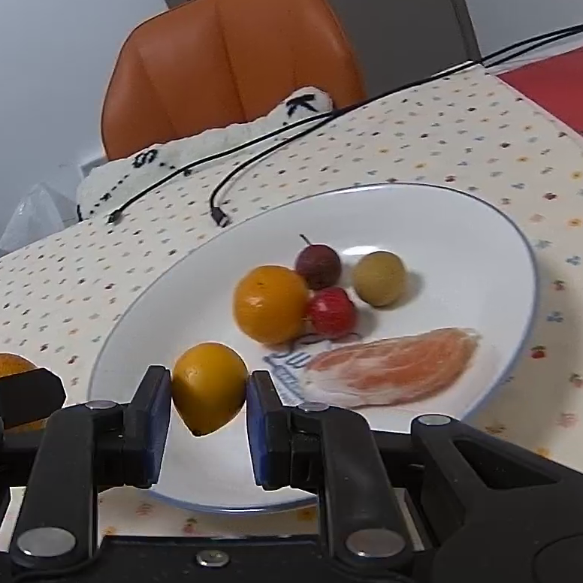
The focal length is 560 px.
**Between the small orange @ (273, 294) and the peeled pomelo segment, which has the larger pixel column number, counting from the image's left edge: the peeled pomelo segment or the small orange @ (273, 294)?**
The peeled pomelo segment

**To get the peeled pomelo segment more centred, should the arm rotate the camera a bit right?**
Yes

